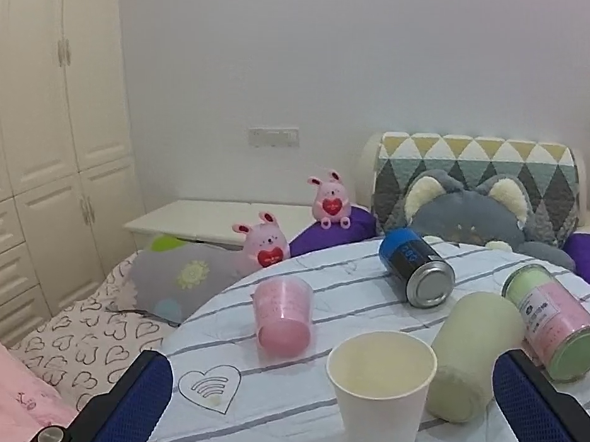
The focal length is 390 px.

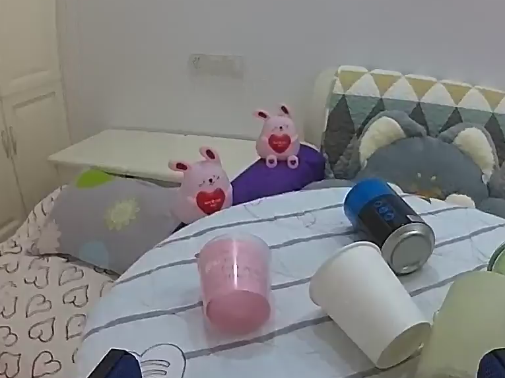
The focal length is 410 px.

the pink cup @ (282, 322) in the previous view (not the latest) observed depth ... 36 centimetres
